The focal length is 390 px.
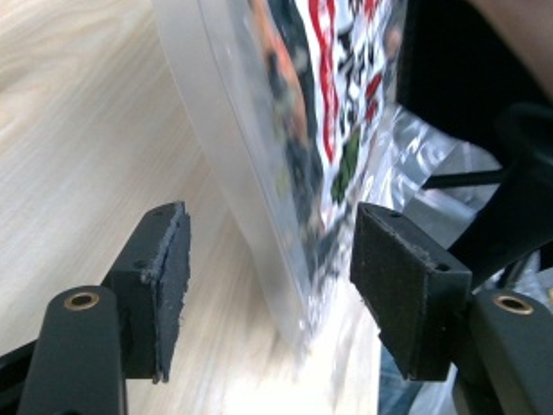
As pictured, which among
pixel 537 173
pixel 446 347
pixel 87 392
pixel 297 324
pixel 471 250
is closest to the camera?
pixel 87 392

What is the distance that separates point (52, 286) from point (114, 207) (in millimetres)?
49

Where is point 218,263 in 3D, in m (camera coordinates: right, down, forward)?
(-0.031, 0.029, 0.201)

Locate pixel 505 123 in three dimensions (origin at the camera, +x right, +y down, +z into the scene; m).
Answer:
(0.203, -0.075, 0.368)

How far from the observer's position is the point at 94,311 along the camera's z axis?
6.2 centimetres

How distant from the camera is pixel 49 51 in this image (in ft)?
0.759

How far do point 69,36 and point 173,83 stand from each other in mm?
74

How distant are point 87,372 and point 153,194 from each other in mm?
163

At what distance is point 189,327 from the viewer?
17.5cm

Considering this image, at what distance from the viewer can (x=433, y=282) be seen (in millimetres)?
78

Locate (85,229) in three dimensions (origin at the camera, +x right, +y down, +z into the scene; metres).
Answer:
(-0.092, 0.010, 0.178)

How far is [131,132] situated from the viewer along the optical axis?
224 mm

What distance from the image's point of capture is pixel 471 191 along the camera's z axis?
146.4 cm

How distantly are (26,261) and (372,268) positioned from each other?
0.143 metres

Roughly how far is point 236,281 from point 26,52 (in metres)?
0.188

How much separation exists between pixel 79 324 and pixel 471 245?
47.5cm

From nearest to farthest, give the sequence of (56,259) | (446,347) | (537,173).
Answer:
(446,347)
(56,259)
(537,173)

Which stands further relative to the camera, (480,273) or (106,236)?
(480,273)

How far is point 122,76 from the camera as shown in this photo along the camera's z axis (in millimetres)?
247

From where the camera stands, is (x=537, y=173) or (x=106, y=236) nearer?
(x=106, y=236)

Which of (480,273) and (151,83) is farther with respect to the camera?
(480,273)

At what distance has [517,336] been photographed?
0.212 feet

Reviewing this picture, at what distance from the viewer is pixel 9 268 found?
0.153m
